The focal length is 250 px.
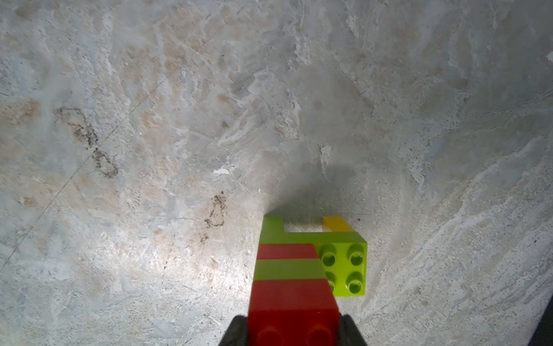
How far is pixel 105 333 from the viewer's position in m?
0.200

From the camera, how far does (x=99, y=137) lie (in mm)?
184

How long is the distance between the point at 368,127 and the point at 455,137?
0.074 m

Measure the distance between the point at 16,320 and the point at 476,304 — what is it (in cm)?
38.5

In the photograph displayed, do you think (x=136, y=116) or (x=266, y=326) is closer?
(x=266, y=326)

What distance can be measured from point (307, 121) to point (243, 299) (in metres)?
0.144

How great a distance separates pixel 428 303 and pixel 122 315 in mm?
261

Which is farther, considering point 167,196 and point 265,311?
point 167,196

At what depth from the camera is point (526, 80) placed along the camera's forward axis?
0.192 metres

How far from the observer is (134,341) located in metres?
0.201

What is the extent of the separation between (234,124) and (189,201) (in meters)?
0.064

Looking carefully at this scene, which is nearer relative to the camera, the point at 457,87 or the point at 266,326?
the point at 266,326

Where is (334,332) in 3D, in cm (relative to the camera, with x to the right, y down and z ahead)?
(2.0, 5.0, 7.9)

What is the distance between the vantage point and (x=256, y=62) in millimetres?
183

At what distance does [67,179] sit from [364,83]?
22.8cm

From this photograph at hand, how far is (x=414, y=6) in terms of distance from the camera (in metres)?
0.183

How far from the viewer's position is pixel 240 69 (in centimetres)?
18.3

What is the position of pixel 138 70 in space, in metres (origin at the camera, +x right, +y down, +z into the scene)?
(-0.095, -0.066, 0.180)

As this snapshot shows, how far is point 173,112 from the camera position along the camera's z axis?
18.4cm

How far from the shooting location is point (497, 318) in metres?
0.210

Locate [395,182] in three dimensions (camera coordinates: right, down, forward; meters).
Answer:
(0.097, 0.008, 0.196)
